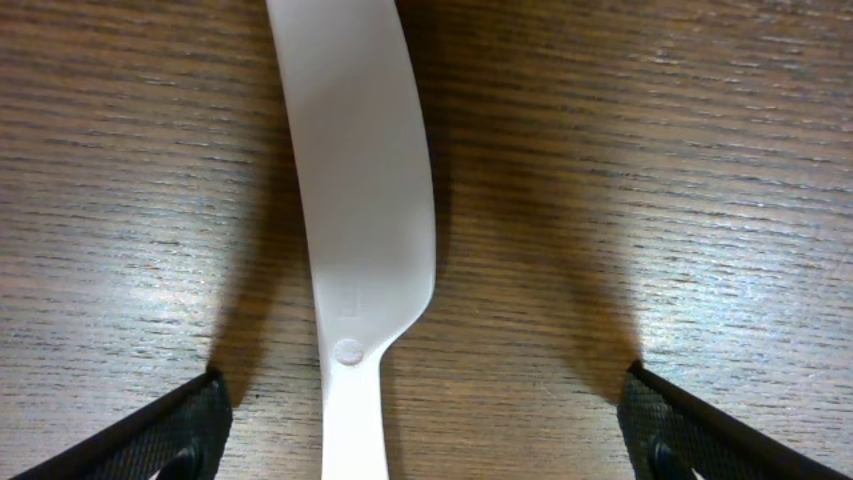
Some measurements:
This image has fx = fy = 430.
Work out how far left or right the white plastic utensil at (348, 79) is from the claw. (in centimeters) Digits only. Count left as positive.
1.1

What distance is the white plastic utensil from the camera at? (in centimeters) Digits only.
6.5

